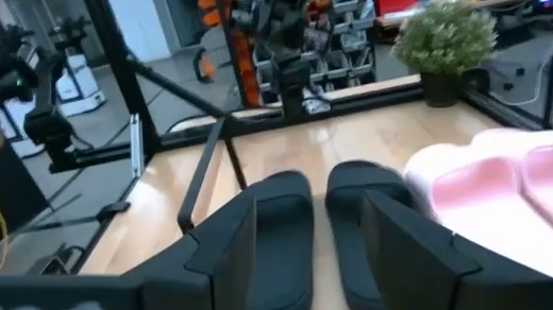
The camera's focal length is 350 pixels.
Q: Ranking the black slides near x=283, y=239 and the point at x=185, y=17 by distance from the camera, which comes out farther?
A: point at x=185, y=17
Q: Ranking the point at x=208, y=265 and the point at x=329, y=71 by distance from the camera, which comes out farther?
A: point at x=329, y=71
Q: Ranking the point at x=30, y=222 and the point at x=378, y=304 by distance from the camera, which comes out farther?
A: point at x=30, y=222
